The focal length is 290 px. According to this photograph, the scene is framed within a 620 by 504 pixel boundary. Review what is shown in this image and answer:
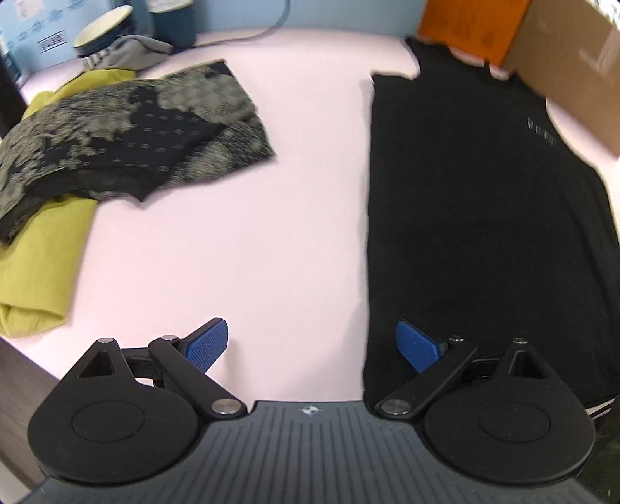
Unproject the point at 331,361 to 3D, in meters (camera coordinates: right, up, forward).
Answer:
(0.012, -0.063, 0.170)

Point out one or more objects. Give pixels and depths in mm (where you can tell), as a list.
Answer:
- pale pink table (271,240): 204 mm
- patterned black-and-grey garment (128,131): 234 mm
- cardboard box (573,65)
- bowl (104,28)
- orange box (469,27)

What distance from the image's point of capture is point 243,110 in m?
0.248

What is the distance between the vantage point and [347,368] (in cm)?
16.8

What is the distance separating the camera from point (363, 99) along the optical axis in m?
0.293

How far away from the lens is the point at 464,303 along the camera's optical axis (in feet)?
0.613

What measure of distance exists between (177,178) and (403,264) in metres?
0.193

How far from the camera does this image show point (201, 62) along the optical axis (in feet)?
1.069

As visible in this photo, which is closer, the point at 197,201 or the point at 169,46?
the point at 197,201

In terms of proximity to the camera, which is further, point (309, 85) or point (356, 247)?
point (309, 85)

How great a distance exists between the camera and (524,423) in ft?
0.151

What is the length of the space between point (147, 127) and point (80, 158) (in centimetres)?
7.6

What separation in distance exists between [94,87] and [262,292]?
0.342 m

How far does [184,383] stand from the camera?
70 mm

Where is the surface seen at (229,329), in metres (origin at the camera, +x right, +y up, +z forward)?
(-0.052, -0.045, 0.175)

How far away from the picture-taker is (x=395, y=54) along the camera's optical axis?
0.370 meters

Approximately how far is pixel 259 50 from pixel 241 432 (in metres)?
0.452

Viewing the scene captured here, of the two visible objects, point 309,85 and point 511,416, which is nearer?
point 511,416
